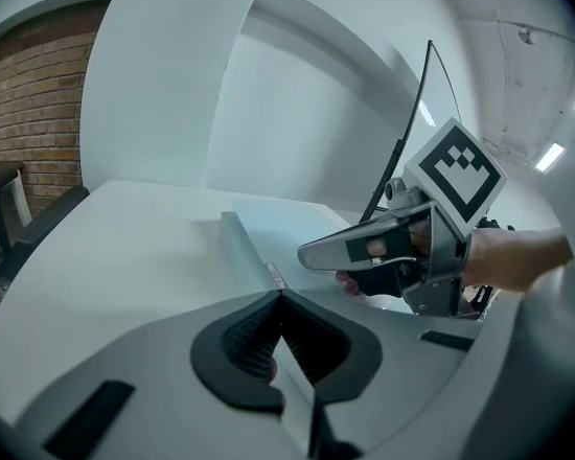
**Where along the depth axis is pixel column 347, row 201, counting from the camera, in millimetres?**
About 1034 millimetres

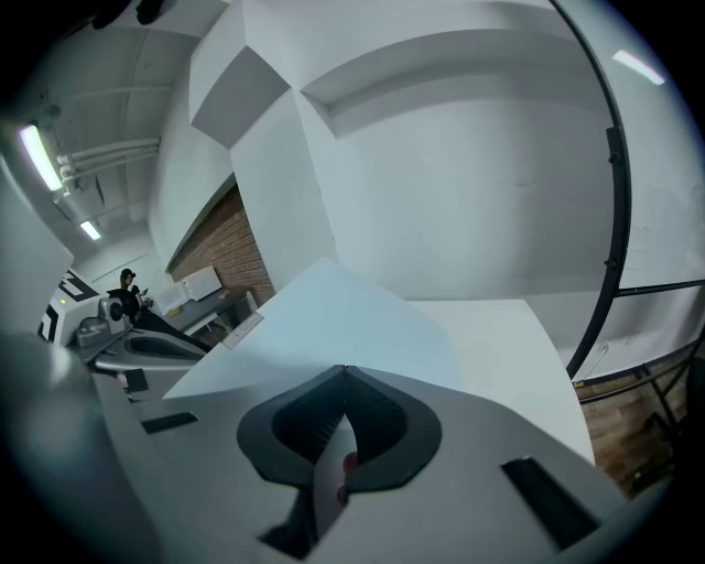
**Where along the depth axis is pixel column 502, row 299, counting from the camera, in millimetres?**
About 488 millimetres

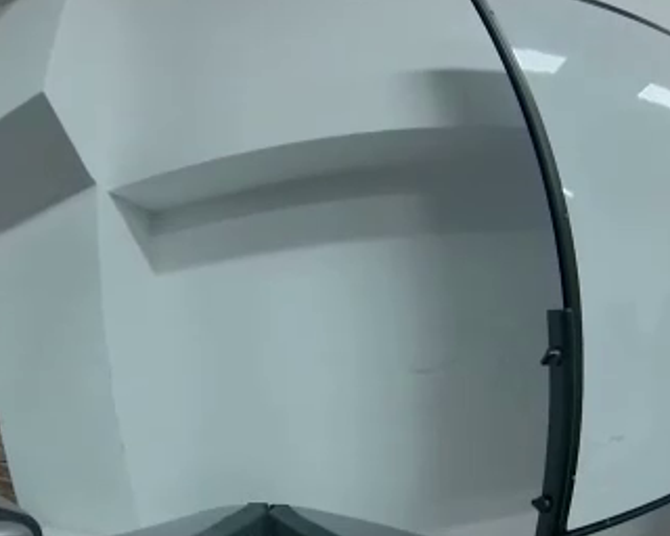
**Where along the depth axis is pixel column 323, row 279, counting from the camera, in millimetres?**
About 664 millimetres

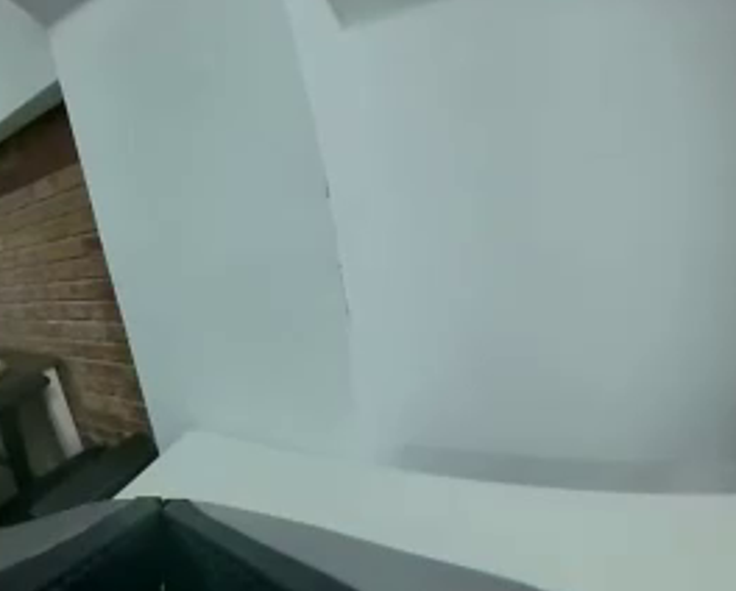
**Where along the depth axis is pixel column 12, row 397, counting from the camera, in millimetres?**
About 827 millimetres

